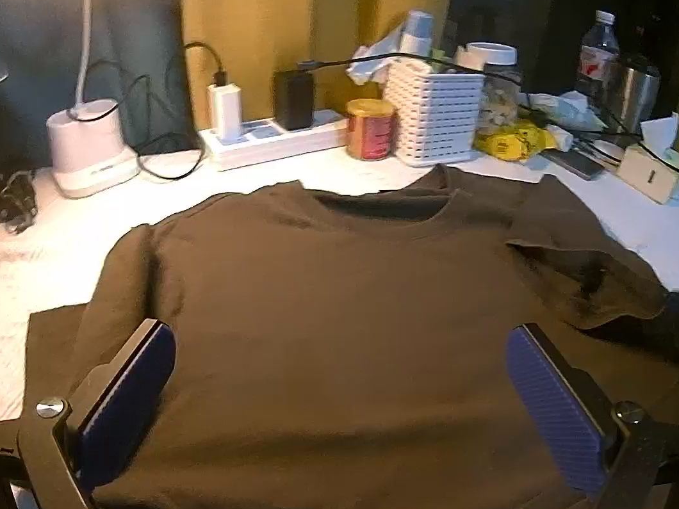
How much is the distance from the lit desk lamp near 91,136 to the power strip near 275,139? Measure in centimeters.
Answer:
About 21.6 cm
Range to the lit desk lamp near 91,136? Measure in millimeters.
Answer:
About 369 mm
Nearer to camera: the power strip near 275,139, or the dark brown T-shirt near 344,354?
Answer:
The dark brown T-shirt
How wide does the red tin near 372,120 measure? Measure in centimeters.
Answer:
About 5.4 cm
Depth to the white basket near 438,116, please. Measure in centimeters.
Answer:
About 42.9 cm
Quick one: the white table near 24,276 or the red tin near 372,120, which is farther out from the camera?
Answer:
The red tin
